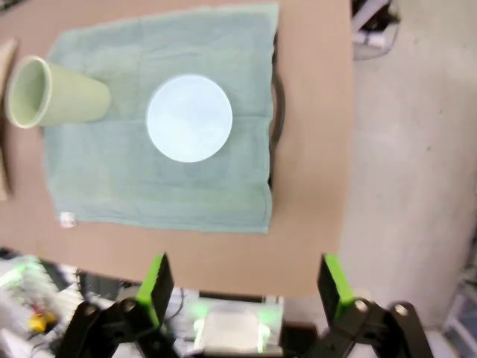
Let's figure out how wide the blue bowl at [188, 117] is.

Around 115 mm across.

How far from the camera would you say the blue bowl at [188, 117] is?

Around 338 mm.

